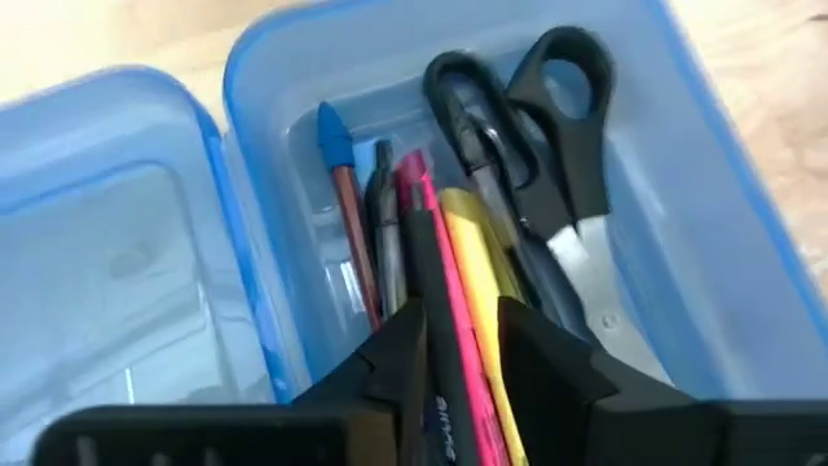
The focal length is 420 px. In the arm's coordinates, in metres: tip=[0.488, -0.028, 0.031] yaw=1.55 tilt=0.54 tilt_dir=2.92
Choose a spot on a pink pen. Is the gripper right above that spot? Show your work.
Pink pen: pixel (466, 321)
Where the gripper would land: (446, 311)
Error right in the image ≈ 0.006 m
Error up in the image ≈ -0.003 m
Image right, in the arm's axes = (cos(yaw), sin(yaw)) = (cos(1.55), sin(1.55)) = (0.021, 1.000)
Image up, in the arm's axes = (-sin(yaw), cos(yaw)) = (-1.000, 0.021)
Move = error right × image right + error up × image up = 0.006 × (0.021, 1.000) + (-0.003) × (-1.000, 0.021) = (0.003, 0.006) m
Goal = tip + move = (0.488, -0.028) + (0.003, 0.006) = (0.491, -0.022) m
Length of the move = √(0.003² + 0.006²) = 0.007 m
Lined up (within 0.02 m)? 0.007 < 0.02, so yes
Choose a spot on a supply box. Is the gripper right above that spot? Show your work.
Supply box: pixel (673, 233)
Where the gripper would land: (446, 311)
Error right in the image ≈ 0.083 m
Error up in the image ≈ 0.027 m
Image right, in the arm's axes = (cos(yaw), sin(yaw)) = (cos(1.55), sin(1.55)) = (0.021, 1.000)
Image up, in the arm's axes = (-sin(yaw), cos(yaw)) = (-1.000, 0.021)
Move = error right × image right + error up × image up = 0.083 × (0.021, 1.000) + 0.027 × (-1.000, 0.021) = (-0.025, 0.084) m
Goal = tip + move = (0.488, -0.028) + (-0.025, 0.084) = (0.463, 0.056) m
Length of the move = √((-0.025)² + 0.084²) = 0.088 m
Lined up (within 0.02 m)? 0.088 ≥ 0.02, so no
